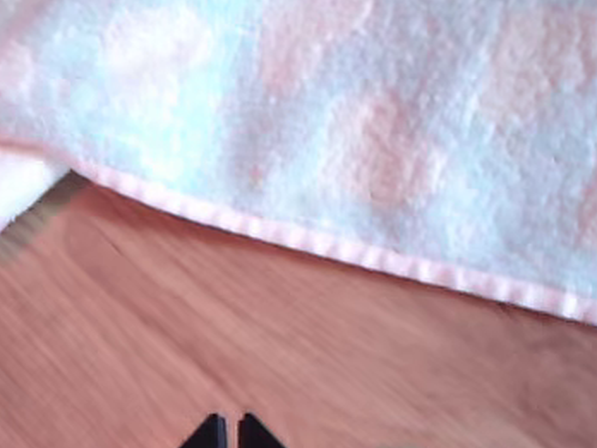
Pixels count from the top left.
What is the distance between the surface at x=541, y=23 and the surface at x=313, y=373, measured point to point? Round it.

11cm.

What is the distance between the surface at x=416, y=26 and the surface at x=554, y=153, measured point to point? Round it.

5cm.

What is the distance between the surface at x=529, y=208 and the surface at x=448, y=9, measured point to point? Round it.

6cm.

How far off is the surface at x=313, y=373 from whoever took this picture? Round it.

19cm.

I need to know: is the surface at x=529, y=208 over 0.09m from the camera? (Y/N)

Y.

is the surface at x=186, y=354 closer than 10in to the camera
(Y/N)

Y.

